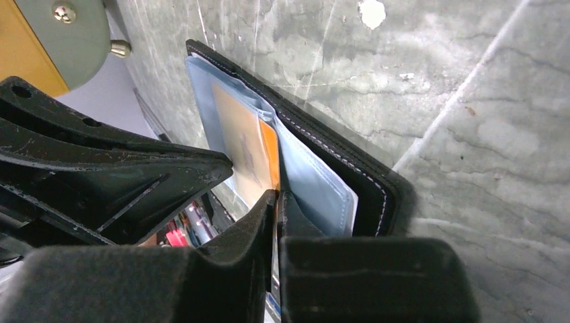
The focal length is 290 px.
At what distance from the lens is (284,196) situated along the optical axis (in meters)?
0.132

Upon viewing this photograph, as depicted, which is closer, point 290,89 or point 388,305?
point 388,305

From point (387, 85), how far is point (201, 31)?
0.130m

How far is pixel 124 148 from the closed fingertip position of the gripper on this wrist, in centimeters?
9.0

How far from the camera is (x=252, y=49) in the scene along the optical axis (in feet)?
0.409

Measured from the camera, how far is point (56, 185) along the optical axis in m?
0.149

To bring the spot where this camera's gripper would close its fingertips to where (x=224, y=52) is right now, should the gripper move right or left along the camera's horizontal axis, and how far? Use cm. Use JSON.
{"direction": "left", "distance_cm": 2.8}

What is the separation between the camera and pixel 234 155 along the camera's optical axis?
0.177 meters

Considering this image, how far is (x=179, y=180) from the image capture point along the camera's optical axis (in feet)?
0.561

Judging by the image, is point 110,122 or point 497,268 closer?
point 497,268

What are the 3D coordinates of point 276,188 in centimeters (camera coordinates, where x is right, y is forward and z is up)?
(-0.7, 15.0, -1.4)

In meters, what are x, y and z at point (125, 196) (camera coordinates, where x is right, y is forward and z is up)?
(-0.095, 0.167, -0.021)

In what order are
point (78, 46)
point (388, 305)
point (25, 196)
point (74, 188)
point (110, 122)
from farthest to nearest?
point (110, 122), point (78, 46), point (74, 188), point (25, 196), point (388, 305)

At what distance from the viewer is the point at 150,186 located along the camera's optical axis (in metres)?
0.167

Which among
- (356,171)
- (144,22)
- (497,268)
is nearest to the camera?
(497,268)

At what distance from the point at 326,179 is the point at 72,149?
0.419ft

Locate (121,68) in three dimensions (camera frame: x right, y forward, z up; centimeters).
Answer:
(-35.3, 60.6, 19.2)

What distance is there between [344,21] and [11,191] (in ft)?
0.530

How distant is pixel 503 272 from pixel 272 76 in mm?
99

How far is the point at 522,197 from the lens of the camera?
5.8 centimetres

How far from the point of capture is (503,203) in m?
0.061

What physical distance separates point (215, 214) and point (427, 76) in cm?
36.5

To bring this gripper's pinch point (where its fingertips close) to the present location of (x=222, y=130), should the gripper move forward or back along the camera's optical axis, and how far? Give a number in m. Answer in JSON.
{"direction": "forward", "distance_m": 0.027}

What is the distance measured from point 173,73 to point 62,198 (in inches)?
6.05

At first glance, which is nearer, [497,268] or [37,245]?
[497,268]

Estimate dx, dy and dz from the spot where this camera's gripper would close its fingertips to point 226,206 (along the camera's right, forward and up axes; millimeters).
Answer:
(-64, 170, -32)

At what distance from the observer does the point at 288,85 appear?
0.113 metres
